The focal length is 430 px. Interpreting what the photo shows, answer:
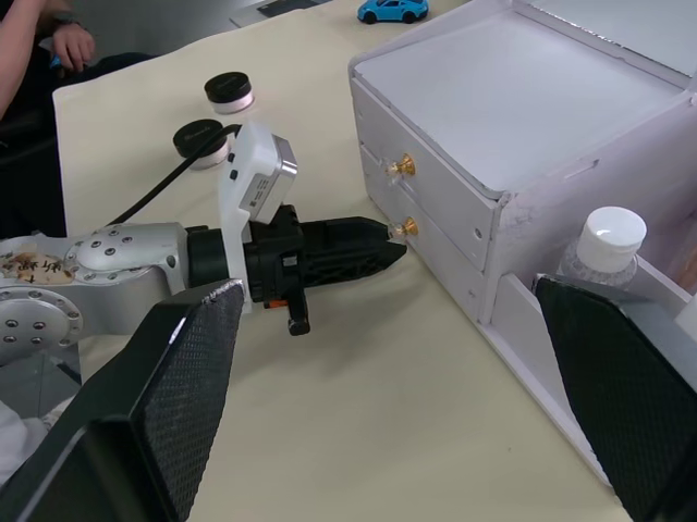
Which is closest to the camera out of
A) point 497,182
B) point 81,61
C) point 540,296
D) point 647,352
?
point 647,352

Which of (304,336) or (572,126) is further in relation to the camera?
(304,336)

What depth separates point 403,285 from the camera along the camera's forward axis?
0.311m

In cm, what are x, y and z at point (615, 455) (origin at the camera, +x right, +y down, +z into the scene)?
(4.8, 3.5, 7.4)

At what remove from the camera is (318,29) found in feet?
2.114

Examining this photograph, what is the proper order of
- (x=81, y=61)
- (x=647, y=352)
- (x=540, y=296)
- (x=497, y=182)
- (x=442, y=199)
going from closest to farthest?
(x=647, y=352), (x=540, y=296), (x=497, y=182), (x=442, y=199), (x=81, y=61)

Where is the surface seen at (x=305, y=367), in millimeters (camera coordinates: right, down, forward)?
(-27, 72, 277)

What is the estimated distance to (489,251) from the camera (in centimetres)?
21.8

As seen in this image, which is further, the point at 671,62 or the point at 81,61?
the point at 81,61

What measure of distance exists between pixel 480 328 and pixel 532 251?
0.066 m

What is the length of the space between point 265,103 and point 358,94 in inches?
10.43

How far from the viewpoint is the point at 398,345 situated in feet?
0.919

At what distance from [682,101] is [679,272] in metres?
0.095

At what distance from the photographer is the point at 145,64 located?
24.48 inches

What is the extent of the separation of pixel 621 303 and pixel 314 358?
22.5 centimetres

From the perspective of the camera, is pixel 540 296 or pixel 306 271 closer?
pixel 540 296

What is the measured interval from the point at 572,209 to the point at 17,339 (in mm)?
304

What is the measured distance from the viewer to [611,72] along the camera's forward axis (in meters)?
0.244

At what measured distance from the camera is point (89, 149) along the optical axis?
48.3cm

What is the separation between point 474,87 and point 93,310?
10.00 inches

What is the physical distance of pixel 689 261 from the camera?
0.237m

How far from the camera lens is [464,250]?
239 mm

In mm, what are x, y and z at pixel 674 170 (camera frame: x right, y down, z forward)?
(192, -51, 246)
